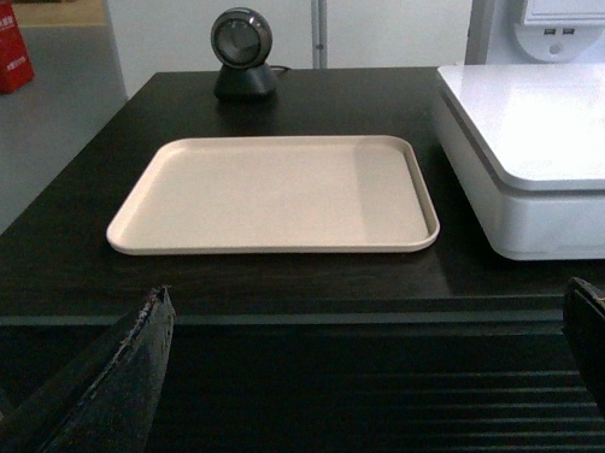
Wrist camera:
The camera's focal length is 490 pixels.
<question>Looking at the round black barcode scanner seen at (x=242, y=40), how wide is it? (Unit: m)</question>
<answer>0.081 m</answer>
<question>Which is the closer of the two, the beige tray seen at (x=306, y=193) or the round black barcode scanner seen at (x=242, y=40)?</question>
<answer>The beige tray</answer>
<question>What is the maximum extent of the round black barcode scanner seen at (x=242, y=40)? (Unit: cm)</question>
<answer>13.3 cm</answer>
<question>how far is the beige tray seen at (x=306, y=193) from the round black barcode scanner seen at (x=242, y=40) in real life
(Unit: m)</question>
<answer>0.327 m</answer>
